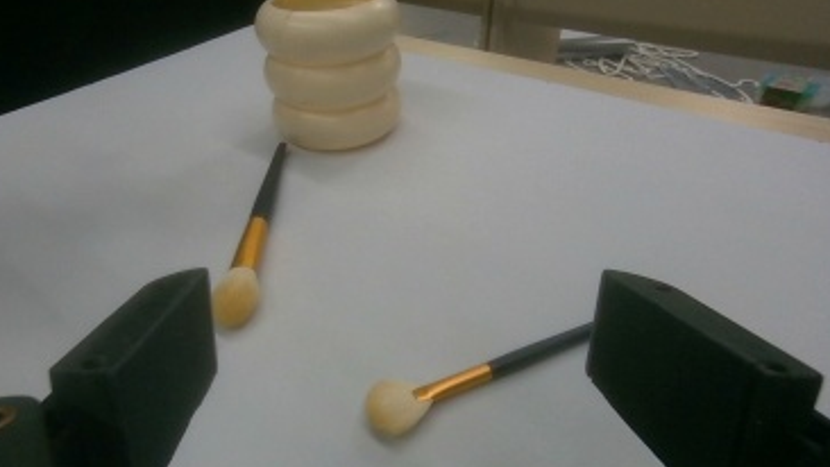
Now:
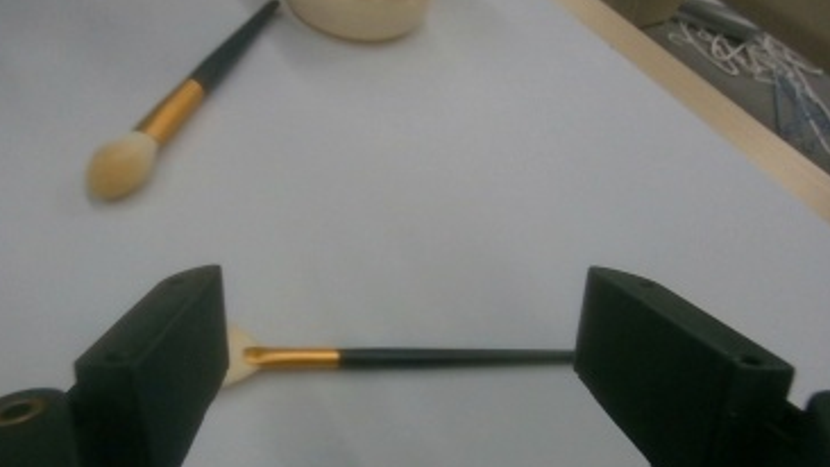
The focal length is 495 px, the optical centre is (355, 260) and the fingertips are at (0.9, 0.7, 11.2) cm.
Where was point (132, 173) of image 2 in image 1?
[248, 298]
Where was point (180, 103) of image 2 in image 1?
[255, 235]
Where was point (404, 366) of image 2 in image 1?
[542, 358]
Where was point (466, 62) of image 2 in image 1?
[448, 132]
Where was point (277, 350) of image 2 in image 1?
[437, 383]
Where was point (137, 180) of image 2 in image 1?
[254, 302]
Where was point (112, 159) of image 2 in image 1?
[229, 293]
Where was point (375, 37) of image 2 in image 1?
[370, 140]
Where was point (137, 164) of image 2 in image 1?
[248, 290]
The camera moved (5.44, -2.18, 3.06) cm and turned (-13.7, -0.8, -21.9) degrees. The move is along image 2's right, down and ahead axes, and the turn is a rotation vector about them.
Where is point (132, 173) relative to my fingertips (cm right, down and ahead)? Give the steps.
Match in image 1: (248, 298)
Lens distortion: small
With the camera's turn undone = (248, 298) rotated by (13.7, 0.8, 21.9) degrees = (269, 139)
Parallax in x = 269 − 132 = 137 px
Pixels from centre = 269 − 355 = -86 px
Depth = (focal length × move right − pixels from centre × move ahead) / parallax = (495 × 5.44 − (-86) × 3.06) / 137 = (2692.8 − (-263.16)) / 137 = 2955.96 / 137 = 21.6 cm
Right of the camera = (x − centre x) × depth / focal length = (132 − 355) × 21.6 / 495 = -9.7 cm
Down from the camera = (y − centre y) × depth / focal length = (173 − 260) × 21.6 / 495 = -3.8 cm
Offset = (right, down, depth) − fingertips = (-9.7, -3.8, 21.6) − (0.9, 0.7, 11.2) = (-10.6, -4.5, 10.4) cm
Between the fingers? no
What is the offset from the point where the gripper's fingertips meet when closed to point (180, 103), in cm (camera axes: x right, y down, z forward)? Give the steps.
Match in image 1: (255, 235)
Lens distortion: small
With the camera's turn undone = (255, 235) rotated by (13.7, 0.8, 21.9) degrees = (298, 79)
Parallax in x = 298 − 180 = 118 px
Pixels from centre = 298 − 355 = -57 px
Depth = (focal length × move right − pixels from centre × move ahead) / parallax = (495 × 5.44 − (-57) × 3.06) / 118 = (2692.8 − (-174.42)) / 118 = 2867.22 / 118 = 24.3 cm
Right of the camera = (x − centre x) × depth / focal length = (180 − 355) × 24.3 / 495 = -8.6 cm
Down from the camera = (y − centre y) × depth / focal length = (103 − 260) × 24.3 / 495 = -7.7 cm
Offset = (right, down, depth) − fingertips = (-8.6, -7.7, 24.3) − (0.9, 0.7, 11.2) = (-9.5, -8.4, 13.1) cm
Between the fingers? no
